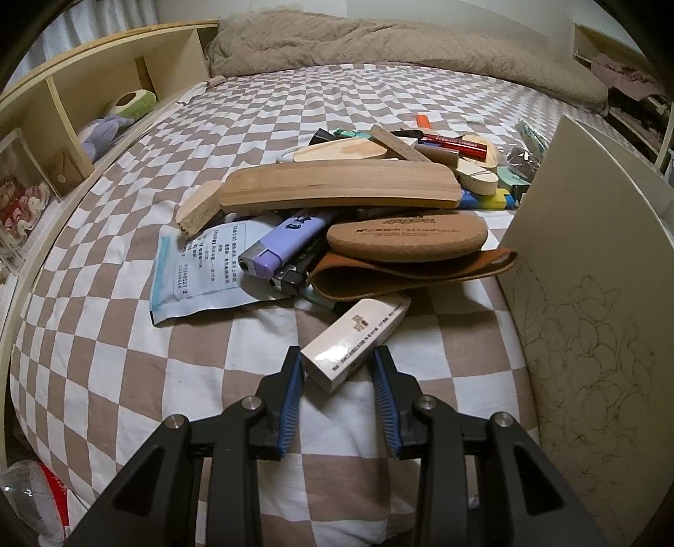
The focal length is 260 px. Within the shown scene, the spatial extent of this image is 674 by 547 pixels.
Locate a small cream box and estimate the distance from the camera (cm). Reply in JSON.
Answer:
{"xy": [356, 337], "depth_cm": 11.1}

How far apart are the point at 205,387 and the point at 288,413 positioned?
0.064m

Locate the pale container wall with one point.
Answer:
[590,261]

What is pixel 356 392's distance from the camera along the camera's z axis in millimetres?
115

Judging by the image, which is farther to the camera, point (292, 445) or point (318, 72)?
point (318, 72)

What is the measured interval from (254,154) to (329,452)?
306 mm

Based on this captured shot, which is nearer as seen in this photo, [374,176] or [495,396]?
[495,396]

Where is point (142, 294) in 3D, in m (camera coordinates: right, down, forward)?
(-0.141, 0.004, 0.151)

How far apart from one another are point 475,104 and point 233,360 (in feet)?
2.094

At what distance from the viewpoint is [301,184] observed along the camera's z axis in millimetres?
161

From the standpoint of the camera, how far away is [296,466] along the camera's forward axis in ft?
0.318

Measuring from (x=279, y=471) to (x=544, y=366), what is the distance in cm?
14.7

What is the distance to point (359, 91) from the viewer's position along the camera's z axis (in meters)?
0.437

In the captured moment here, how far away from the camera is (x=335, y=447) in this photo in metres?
0.102

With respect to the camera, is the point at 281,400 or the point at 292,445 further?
the point at 292,445

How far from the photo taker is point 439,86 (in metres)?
0.471

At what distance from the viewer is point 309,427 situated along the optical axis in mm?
107

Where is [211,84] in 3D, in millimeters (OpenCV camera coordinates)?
(-393, -653, 563)

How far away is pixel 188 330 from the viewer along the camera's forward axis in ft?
0.443

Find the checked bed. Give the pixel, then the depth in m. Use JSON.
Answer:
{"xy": [127, 358], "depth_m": 0.123}
